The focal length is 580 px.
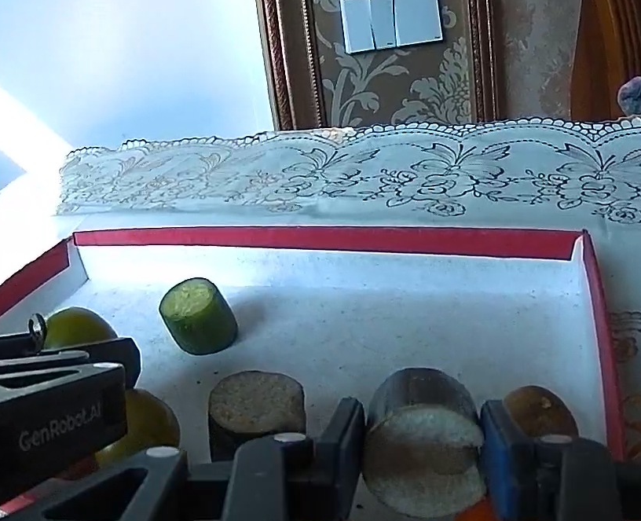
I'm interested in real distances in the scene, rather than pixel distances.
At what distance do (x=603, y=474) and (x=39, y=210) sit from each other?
1.947 feet

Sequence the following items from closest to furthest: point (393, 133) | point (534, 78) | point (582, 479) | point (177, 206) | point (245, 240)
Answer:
point (582, 479), point (245, 240), point (177, 206), point (393, 133), point (534, 78)

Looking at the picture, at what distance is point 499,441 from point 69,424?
0.09 meters

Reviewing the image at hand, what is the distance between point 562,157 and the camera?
45.3cm

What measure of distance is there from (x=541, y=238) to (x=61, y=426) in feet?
0.74

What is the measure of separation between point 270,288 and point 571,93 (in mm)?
1025

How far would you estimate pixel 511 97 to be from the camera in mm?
1065

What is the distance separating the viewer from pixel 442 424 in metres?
0.12

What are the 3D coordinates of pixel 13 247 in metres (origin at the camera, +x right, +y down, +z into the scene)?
(-0.275, -0.012, 0.470)

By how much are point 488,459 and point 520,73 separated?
1088 mm

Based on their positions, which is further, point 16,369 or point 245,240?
point 245,240

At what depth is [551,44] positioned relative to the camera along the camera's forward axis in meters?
1.06

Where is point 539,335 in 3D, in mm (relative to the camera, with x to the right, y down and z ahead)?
(96, 34, 245)

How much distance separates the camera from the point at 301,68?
33.66 inches

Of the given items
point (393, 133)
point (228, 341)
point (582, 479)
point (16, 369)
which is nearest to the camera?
point (582, 479)

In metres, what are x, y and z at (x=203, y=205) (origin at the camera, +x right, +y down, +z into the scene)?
(-0.098, -0.045, 0.477)

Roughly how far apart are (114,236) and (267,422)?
216 millimetres

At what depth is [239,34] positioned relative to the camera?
0.85 meters

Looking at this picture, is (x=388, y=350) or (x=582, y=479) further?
(x=388, y=350)

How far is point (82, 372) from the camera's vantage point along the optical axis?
0.13 m

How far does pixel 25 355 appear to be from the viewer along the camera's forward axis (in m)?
0.20

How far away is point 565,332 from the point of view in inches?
9.57
